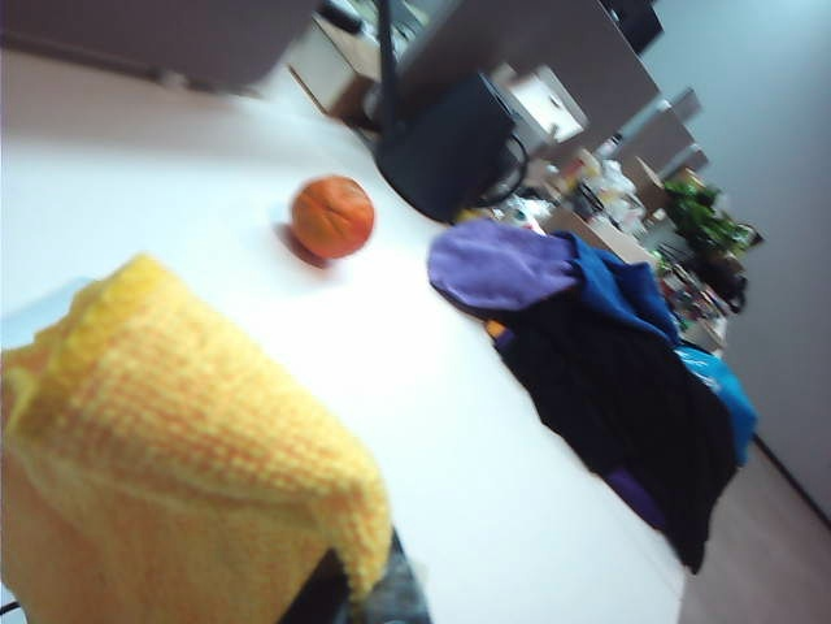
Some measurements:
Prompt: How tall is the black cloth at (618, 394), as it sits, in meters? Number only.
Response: 0.14

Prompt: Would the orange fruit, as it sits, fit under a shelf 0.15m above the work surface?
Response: Yes

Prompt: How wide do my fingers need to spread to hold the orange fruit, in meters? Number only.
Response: 0.07

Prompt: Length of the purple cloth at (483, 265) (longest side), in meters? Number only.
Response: 0.18

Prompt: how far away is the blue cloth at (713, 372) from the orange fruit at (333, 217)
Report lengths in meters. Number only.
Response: 0.48

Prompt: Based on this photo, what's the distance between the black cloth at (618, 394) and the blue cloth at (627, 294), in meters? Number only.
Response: 0.14

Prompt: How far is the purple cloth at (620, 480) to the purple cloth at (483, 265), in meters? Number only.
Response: 0.29

